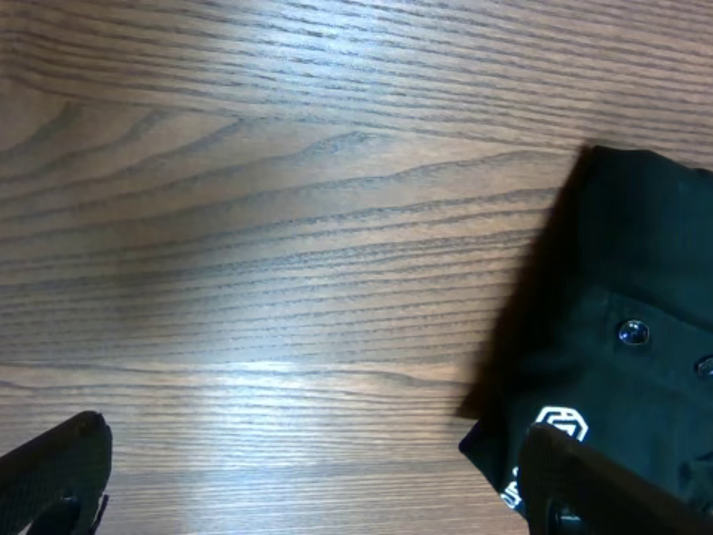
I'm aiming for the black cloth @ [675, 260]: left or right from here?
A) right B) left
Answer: A) right
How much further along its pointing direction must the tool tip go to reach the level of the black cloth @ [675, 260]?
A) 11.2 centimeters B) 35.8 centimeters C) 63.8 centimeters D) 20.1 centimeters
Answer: A) 11.2 centimeters
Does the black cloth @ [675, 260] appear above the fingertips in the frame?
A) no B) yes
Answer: B) yes
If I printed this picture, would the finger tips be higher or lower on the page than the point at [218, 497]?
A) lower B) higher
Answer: B) higher
